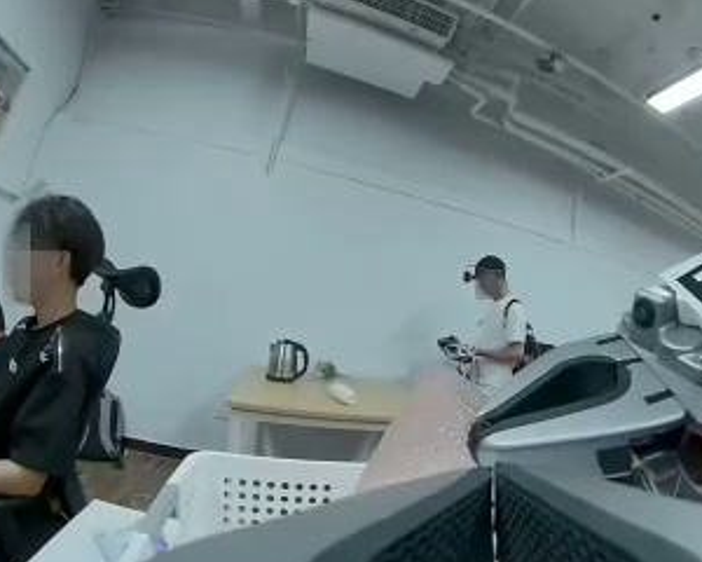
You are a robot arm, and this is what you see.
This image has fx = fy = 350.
> Need depth of point x=562, y=434 from the camera. In m, please. Answer in a sentence.
It's roughly 0.13 m from the lens.
> Is it point x=401, y=439 or point x=637, y=8 that's farther from the camera? Tell me briefly.
Probably point x=637, y=8.
> How far is point x=394, y=275 from where the picture was taken, in m? Tell me briefly.
2.72 m, roughly.
> What's the distance between point x=244, y=429 and point x=562, y=434, in m? Answer in a sentence.
It comes to 2.65 m.
> What's the camera depth reading for point x=244, y=429, in m? Tell me briefly.
About 2.46 m from the camera.
> Depth comparison between point x=197, y=71 and point x=214, y=483: which is farther? Answer in a sentence.
Point x=197, y=71 is the farther one.
